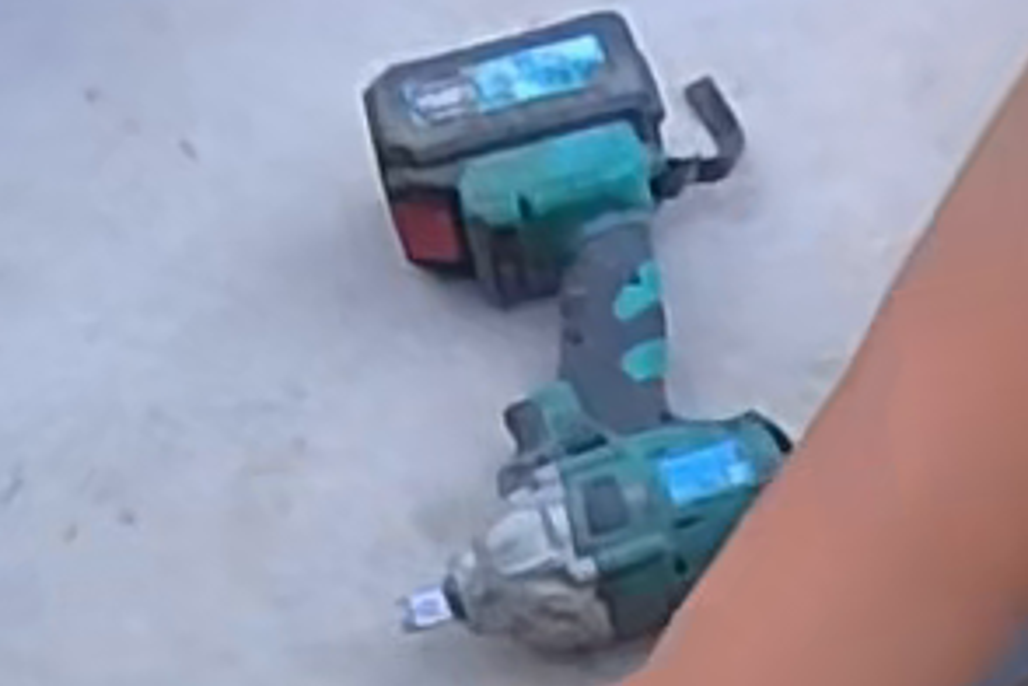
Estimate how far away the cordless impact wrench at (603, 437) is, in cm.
83.7
